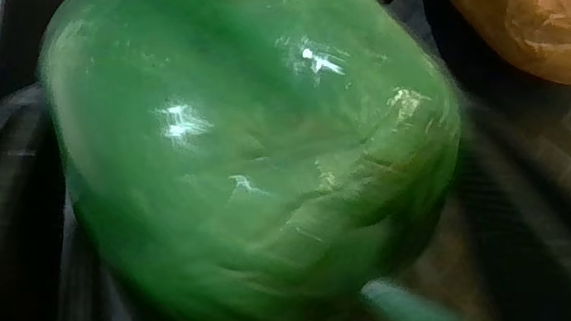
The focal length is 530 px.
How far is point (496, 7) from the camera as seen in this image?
0.451 feet

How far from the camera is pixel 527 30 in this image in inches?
5.34

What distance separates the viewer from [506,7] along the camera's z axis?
0.445ft

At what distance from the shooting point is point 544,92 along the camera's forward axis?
174mm
